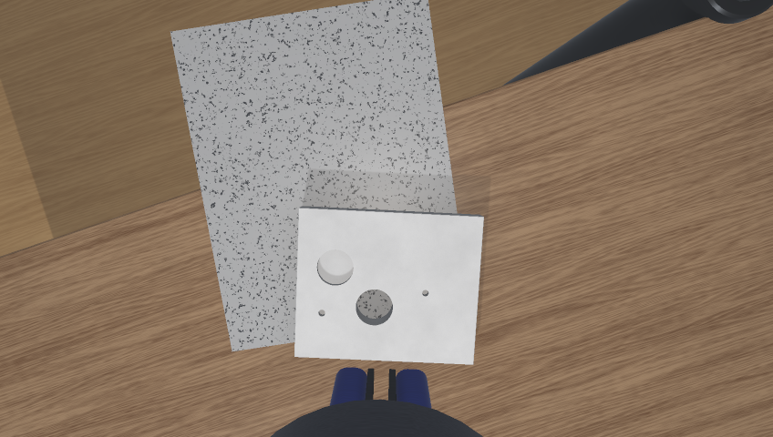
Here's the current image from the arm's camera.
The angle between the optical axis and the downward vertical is 6°.
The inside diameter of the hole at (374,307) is 4 cm.
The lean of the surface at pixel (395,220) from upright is 90°.
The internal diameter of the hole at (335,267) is 4 cm.
